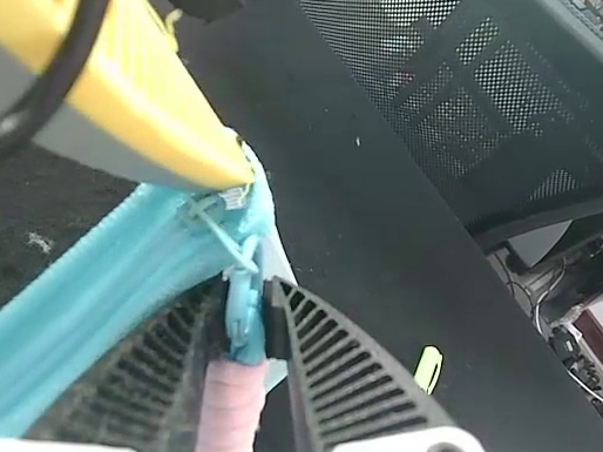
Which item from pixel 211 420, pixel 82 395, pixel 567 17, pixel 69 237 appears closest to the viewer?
pixel 82 395

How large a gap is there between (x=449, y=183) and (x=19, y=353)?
1.615 ft

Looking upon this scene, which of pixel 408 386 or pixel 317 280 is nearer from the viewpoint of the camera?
pixel 408 386

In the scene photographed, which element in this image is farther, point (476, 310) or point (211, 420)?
point (476, 310)

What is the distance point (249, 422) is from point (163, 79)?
89 mm

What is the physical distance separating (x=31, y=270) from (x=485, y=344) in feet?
1.099

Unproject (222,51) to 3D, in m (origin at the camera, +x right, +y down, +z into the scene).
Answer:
(-0.068, -0.151, 0.450)

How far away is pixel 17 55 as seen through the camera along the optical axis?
65 millimetres

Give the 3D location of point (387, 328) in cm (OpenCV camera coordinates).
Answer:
(6.3, 7.5, 39.6)

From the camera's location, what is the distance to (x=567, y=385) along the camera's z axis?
454 millimetres

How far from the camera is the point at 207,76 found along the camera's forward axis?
428mm

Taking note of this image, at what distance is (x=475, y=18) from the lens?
1.564 feet

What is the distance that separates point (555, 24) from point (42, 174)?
39.7 cm

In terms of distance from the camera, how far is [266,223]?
13.9cm

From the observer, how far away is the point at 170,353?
101 millimetres

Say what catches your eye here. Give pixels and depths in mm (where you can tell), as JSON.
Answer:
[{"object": "pink bead", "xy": [225, 405], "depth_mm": 132}, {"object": "black mesh panel", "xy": [462, 76]}]

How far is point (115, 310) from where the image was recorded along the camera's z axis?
0.445 feet

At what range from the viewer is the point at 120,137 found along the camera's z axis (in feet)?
0.286
